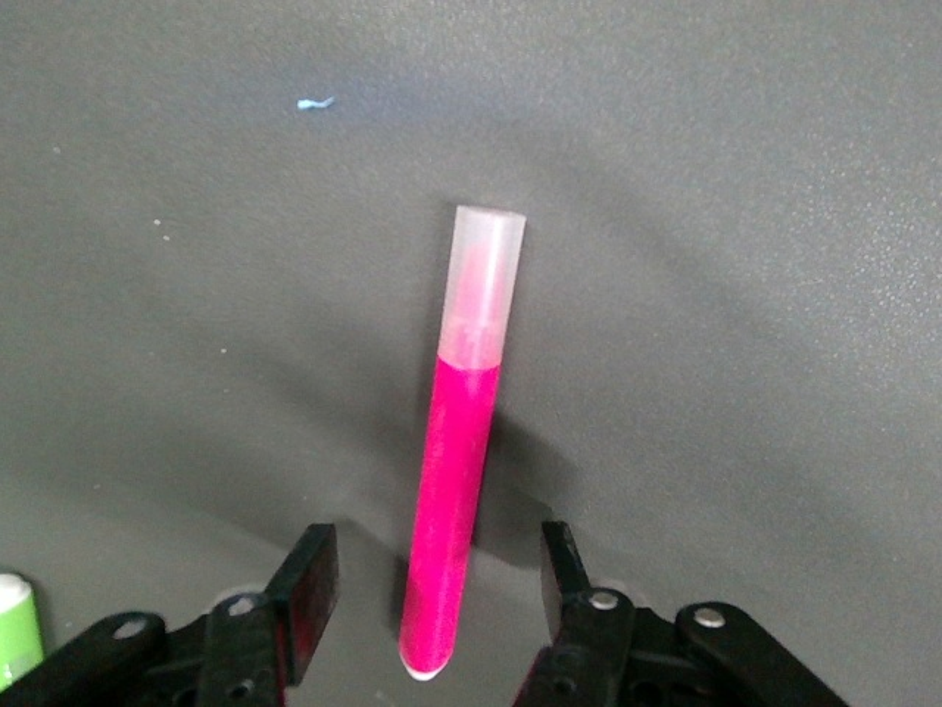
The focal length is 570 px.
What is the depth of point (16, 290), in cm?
14.7
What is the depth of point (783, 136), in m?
0.121
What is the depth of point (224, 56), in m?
0.125
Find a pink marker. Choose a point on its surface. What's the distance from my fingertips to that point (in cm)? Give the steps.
Where the fingertips would meet: pixel (439, 575), depth ≈ 16.4 cm
Pink marker: pixel (457, 501), depth ≈ 14.6 cm
Ahead = object depth - fingertip depth = 14.6 - 16.4 = -1.8 cm
Right of the fingertips ≈ 0.6 cm
Down from the fingertips ≈ -2.6 cm
Straight-line distance = √(ahead² + right² + down²) = √((-1.8)² + 0.6² + (-2.6)²) = 3.2 cm
